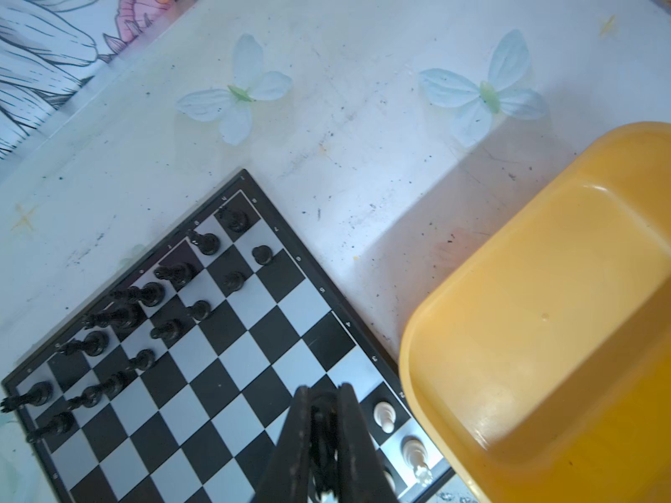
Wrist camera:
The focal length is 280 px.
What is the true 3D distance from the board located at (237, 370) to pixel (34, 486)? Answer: Approx. 21.6 cm
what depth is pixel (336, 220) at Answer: Approx. 26.0 cm
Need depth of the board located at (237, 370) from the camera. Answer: Approx. 23.3 cm
